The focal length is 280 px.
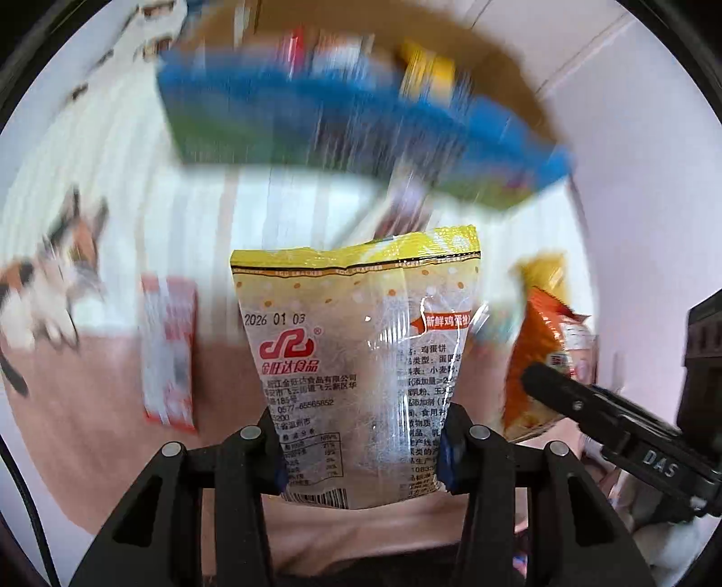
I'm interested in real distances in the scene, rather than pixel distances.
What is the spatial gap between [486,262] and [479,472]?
0.263 m

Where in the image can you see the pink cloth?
(90, 429)

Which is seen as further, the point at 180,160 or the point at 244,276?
the point at 180,160

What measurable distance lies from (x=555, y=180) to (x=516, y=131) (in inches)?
3.56

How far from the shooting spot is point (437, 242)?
0.253 ft

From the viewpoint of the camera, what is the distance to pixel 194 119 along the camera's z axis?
0.454 feet

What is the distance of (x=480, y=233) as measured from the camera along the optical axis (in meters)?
0.283

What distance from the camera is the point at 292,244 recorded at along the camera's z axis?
22.5 centimetres

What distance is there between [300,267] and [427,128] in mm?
162

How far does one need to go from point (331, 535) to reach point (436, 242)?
0.322 meters

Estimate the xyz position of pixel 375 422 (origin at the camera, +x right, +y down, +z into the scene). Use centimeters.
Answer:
(0.4, 3.6, 8.0)

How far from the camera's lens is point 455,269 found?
3.04 inches

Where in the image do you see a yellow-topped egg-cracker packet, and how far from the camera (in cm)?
(361, 361), 7.7 cm

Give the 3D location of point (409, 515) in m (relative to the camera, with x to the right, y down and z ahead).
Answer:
(0.055, 0.243, 0.251)

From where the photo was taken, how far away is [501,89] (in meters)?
0.239

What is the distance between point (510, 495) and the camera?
0.048 m

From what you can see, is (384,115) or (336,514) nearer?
(384,115)

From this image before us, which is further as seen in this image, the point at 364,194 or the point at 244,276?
the point at 364,194

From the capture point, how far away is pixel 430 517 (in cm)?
25.5
